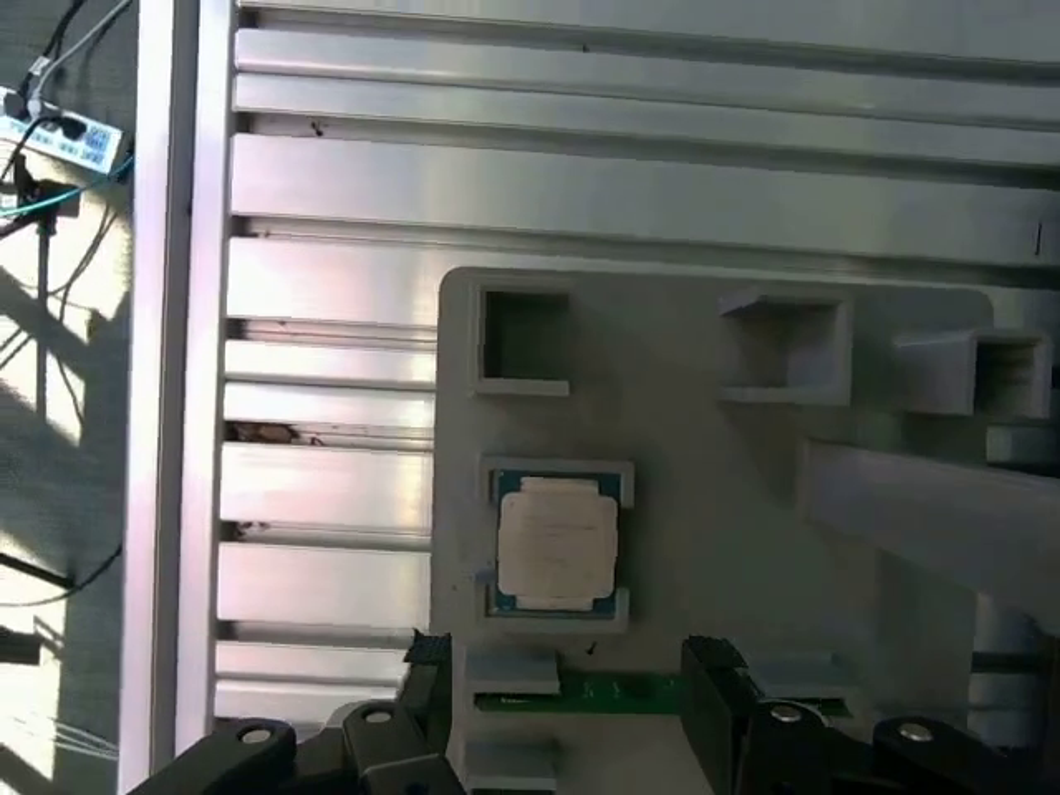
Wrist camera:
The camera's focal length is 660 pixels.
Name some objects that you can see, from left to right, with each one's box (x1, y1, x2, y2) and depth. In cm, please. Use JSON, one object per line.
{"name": "white power strip", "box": [0, 86, 123, 174], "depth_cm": 102.7}
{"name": "green RAM module", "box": [474, 671, 681, 716], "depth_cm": 24.3}

